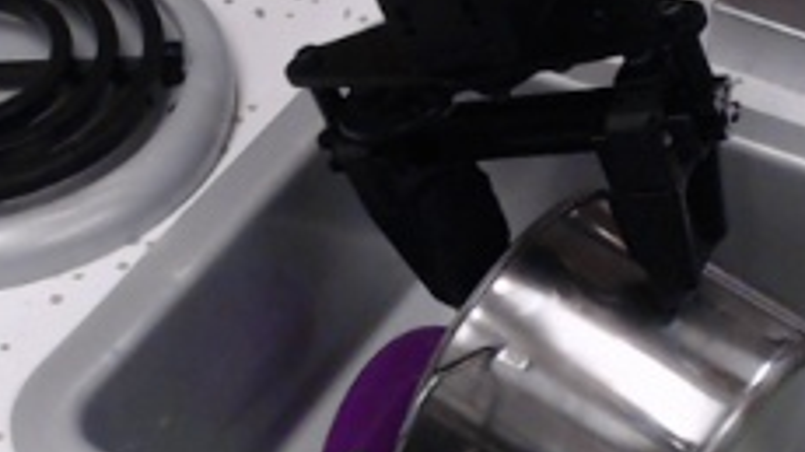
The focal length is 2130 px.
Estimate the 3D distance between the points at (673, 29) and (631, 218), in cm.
4.4
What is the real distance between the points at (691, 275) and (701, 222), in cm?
1.8
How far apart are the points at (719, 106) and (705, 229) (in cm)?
4.4
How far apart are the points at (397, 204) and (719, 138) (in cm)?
8.0
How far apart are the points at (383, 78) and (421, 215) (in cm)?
3.7
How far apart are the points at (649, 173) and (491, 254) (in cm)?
7.7
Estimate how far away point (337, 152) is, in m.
0.472
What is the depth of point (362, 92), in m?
0.475
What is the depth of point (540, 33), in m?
0.444
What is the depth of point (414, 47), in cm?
44.5
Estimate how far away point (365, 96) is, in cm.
47.3
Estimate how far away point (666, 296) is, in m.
0.462
